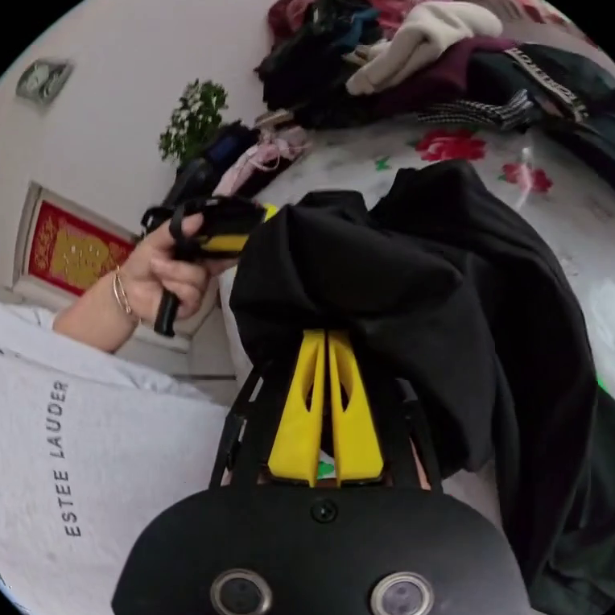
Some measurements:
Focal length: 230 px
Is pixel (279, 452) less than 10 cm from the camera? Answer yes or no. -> yes
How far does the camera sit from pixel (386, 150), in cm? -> roughly 42.2 cm
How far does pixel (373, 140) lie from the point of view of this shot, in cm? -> roughly 46.4 cm
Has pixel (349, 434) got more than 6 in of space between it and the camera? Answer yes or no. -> no
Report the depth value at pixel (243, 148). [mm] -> roughly 583 mm
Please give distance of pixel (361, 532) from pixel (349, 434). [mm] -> roughly 32 mm
